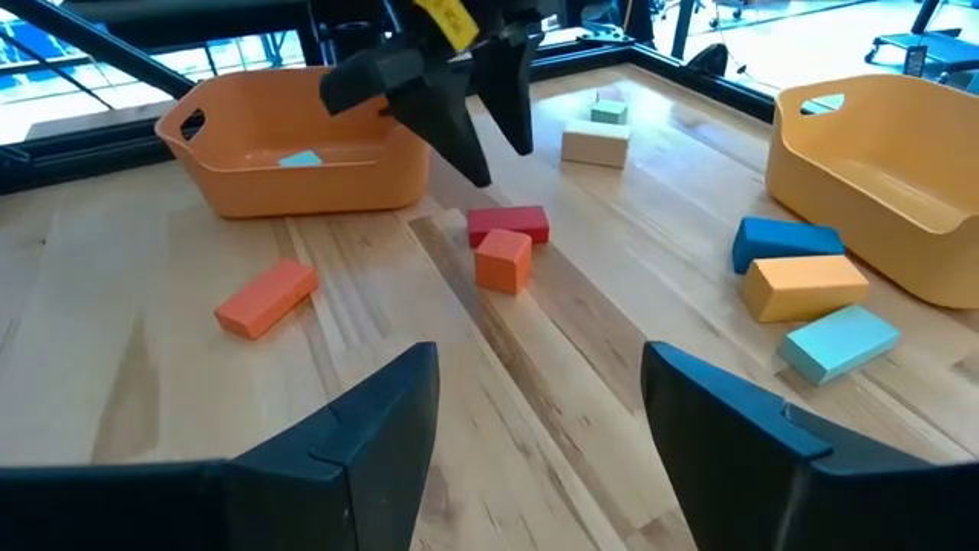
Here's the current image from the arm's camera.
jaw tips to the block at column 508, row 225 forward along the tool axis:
26.2cm.
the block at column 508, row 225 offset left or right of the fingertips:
Left 0.4cm.
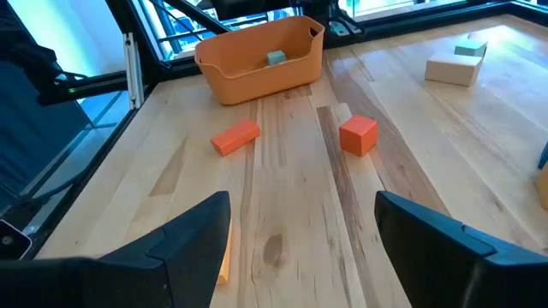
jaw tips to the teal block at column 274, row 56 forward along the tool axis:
43.6cm.
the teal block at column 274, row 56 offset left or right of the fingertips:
Left 2.0cm.
